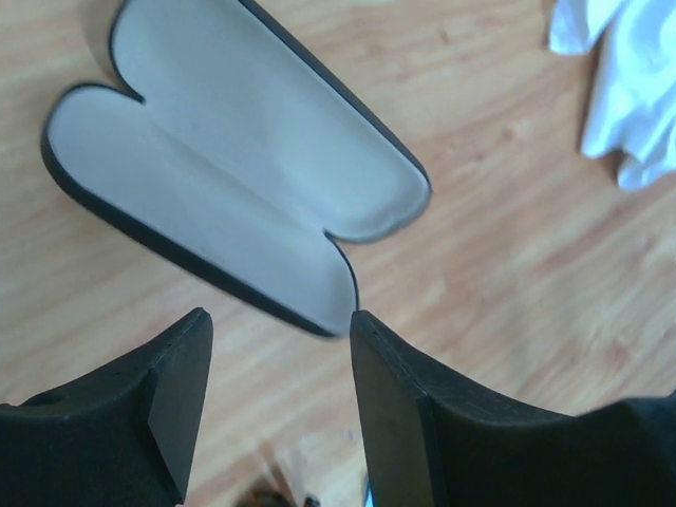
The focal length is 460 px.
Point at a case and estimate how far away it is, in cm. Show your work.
Location: (238, 164)
Edges: (119, 74), (379, 237)
Apparent size = sqrt((379 - 119)**2 + (237 - 74)**2) = 307 px
Physical size ~ 15.1 cm
Depth = focal length * physical size / apparent size = 460 * 15.1 / 307 = 22.6 cm
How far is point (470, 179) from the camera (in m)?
0.296
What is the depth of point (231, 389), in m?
0.246
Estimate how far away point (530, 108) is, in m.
0.308
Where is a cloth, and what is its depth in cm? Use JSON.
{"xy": [654, 115], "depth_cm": 32.1}
